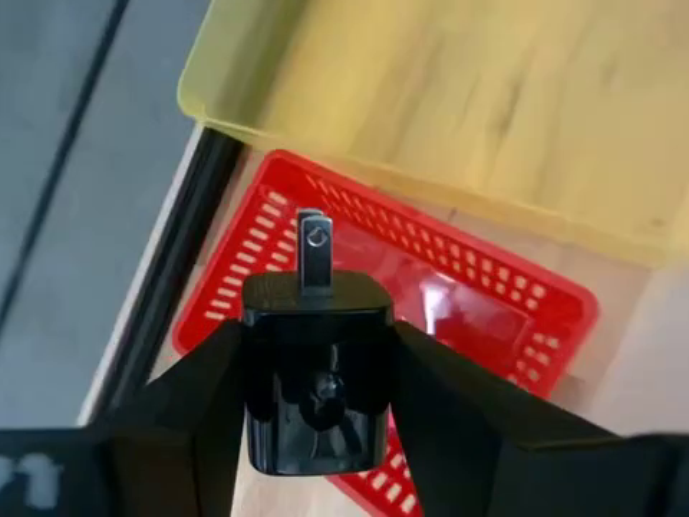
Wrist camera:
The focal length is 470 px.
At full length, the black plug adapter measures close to 2.2in.
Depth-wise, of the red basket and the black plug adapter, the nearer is the black plug adapter.
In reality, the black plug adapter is 1.2in wide.
